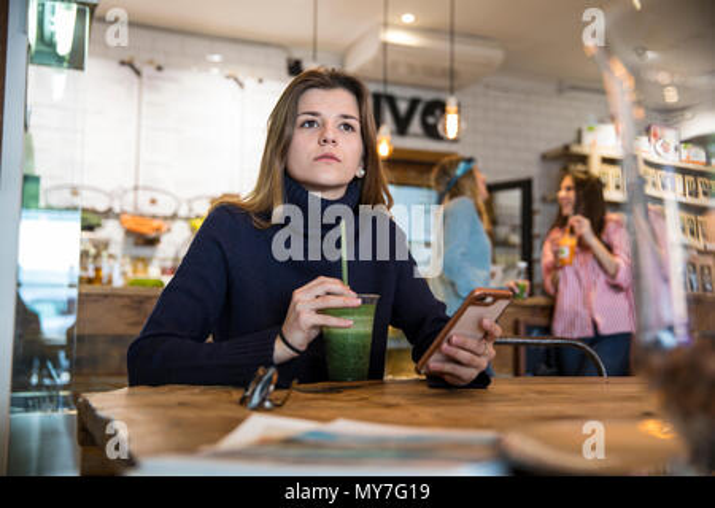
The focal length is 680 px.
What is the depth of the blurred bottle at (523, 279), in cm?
461.7
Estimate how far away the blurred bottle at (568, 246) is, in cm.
424.6
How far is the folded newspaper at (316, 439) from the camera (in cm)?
61.2
